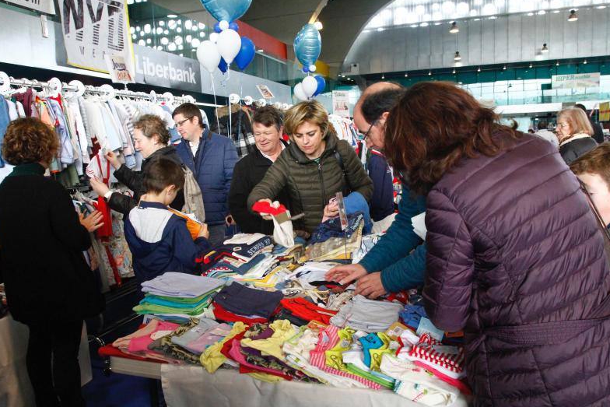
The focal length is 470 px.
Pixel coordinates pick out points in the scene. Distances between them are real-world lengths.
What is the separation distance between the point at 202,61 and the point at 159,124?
2.42 metres

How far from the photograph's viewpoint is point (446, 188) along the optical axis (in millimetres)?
1128

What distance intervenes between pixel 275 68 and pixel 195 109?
7.64 meters

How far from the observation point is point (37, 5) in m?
4.58

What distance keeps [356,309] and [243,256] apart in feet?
2.40

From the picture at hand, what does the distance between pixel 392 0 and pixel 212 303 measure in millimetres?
17264

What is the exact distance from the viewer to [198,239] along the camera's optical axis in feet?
8.43

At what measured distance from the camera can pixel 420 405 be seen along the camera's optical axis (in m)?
1.39

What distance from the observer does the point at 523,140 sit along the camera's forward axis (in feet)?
3.88

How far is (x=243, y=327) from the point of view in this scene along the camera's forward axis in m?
1.76

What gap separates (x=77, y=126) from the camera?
4.29 meters

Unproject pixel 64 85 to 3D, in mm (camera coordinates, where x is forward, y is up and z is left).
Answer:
(4313, 1085, 2201)

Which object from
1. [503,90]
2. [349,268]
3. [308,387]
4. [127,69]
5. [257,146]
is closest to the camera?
[308,387]

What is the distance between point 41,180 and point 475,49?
21.8 m

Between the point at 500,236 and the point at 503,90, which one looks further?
the point at 503,90

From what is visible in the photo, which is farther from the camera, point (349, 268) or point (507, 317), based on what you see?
point (349, 268)

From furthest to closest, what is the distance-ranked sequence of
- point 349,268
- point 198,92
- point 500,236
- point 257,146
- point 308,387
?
point 198,92, point 257,146, point 349,268, point 308,387, point 500,236

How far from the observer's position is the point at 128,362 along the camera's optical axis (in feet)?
5.84

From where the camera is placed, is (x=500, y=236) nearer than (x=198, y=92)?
Yes

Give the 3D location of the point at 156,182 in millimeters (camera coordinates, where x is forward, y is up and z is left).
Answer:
(2467, 110, 778)

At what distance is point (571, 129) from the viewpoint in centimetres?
481

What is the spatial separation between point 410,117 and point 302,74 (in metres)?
12.5

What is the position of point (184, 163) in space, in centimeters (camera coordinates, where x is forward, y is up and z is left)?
(371, 31, 96)
